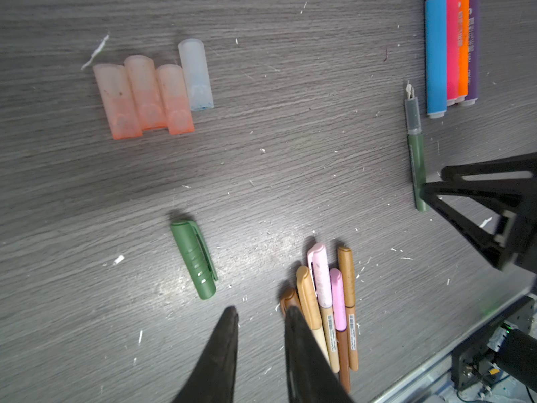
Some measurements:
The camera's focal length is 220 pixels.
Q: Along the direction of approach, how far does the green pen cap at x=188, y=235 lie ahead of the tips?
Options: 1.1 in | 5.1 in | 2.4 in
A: 2.4 in
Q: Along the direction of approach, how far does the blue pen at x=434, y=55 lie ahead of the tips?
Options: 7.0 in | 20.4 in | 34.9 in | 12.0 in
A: 7.0 in
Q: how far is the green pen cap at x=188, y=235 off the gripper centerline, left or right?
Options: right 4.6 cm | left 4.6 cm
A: left 4.6 cm
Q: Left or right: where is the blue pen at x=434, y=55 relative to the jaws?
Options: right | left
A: right
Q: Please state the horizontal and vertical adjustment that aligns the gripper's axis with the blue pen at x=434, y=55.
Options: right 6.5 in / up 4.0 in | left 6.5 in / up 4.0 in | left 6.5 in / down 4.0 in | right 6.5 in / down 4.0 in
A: right 6.5 in / up 4.0 in
